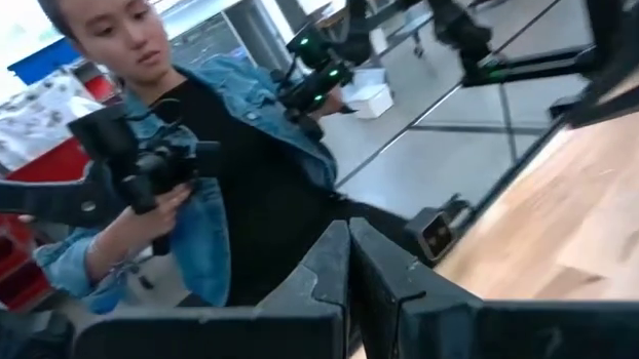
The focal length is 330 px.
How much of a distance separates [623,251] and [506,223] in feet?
0.341

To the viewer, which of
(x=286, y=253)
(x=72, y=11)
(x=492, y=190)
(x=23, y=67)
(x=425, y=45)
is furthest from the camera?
(x=425, y=45)

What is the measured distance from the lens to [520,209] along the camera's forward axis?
1.239ft

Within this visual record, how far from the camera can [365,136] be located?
3108 mm

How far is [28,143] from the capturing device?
2.564 m

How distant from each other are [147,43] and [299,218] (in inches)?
16.00

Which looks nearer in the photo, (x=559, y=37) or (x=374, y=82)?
(x=559, y=37)

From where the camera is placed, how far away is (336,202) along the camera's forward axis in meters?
0.704

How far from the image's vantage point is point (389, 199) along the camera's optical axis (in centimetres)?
205.8

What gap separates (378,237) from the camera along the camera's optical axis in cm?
8.6

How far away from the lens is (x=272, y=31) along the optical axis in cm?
433.0

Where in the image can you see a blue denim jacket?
[213,221]

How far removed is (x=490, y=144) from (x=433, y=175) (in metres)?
0.382

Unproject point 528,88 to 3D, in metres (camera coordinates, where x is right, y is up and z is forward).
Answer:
(0.379, 0.165, 0.595)

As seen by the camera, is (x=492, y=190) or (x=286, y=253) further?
(x=286, y=253)

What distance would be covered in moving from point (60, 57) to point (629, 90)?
3699 millimetres

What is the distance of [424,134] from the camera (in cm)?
250.5

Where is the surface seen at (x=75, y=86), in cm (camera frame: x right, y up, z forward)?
(-200.6, 76.5, 269.6)
